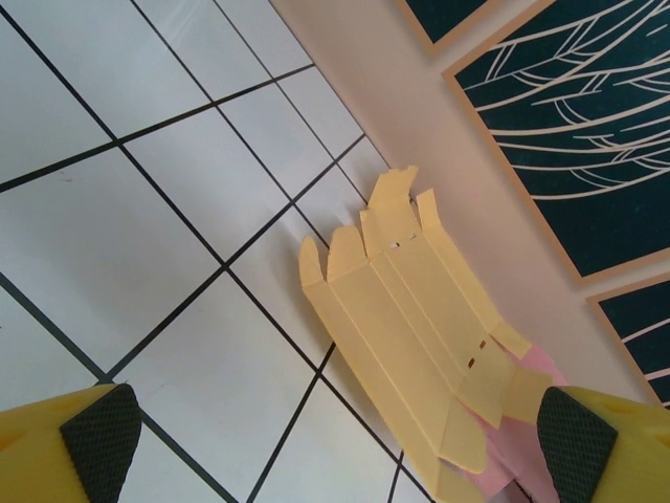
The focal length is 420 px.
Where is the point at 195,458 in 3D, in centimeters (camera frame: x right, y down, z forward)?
(-7.0, 10.4, 20.9)

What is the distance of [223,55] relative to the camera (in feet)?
1.194

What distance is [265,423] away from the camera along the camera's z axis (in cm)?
24.6

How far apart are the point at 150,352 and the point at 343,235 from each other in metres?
0.181

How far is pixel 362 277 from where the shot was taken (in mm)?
361

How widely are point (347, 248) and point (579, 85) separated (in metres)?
0.316

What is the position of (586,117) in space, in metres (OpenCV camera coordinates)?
(0.277, -0.148, 0.447)

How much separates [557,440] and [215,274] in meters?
0.217

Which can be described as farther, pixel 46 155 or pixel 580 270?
pixel 580 270

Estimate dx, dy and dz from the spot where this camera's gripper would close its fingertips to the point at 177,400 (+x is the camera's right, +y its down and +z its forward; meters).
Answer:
(-0.082, 0.042, 0.121)

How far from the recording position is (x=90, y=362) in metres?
0.192

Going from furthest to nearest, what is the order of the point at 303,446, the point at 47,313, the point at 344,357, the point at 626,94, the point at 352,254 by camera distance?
1. the point at 626,94
2. the point at 352,254
3. the point at 344,357
4. the point at 303,446
5. the point at 47,313

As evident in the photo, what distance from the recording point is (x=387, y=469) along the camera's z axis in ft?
0.995

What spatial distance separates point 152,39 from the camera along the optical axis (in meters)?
0.308

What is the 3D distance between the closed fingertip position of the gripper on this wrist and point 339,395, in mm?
216

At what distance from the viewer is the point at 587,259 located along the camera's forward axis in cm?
52.3

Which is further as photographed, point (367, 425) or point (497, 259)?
point (497, 259)

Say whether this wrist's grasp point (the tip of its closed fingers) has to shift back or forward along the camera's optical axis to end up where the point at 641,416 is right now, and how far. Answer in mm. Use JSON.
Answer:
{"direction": "back", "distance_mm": 21}

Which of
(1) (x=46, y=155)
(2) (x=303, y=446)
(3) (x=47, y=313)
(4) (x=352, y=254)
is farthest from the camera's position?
(4) (x=352, y=254)

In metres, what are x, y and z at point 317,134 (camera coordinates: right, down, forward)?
(-0.016, -0.122, 0.424)

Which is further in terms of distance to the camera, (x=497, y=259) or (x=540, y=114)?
(x=497, y=259)

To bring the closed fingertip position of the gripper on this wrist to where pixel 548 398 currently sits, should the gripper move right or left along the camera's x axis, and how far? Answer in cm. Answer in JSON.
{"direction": "right", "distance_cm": 4.6}

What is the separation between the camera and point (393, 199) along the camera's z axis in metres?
0.455

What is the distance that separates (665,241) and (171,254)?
0.539 metres

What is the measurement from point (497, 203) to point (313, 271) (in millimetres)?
327

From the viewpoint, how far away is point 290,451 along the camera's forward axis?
0.821ft

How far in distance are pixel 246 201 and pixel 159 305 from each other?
0.110 m
